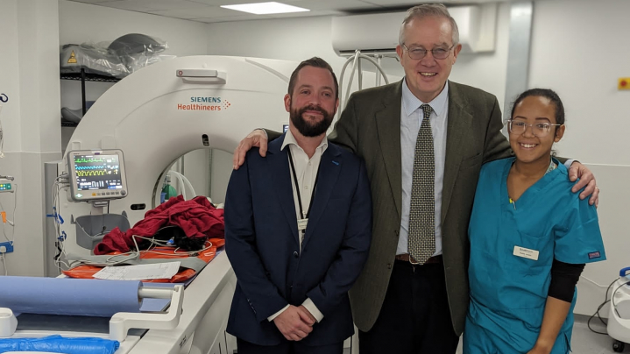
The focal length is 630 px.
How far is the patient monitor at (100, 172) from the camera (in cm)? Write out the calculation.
Endpoints: (67, 176), (126, 176)
Actual size ~ 29.0 cm
Apparent size = 126 - 67 = 59 px
Distance = focal length * actual size / apparent size = 630 * 29.0 / 59 = 309.7 cm
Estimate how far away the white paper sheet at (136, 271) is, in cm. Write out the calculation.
Endpoints: (92, 275), (178, 269)
Actual size ~ 28.6 cm
Apparent size = sqrt((178 - 92)**2 + (275 - 269)**2) = 86 px
Distance = focal length * actual size / apparent size = 630 * 28.6 / 86 = 209.5 cm
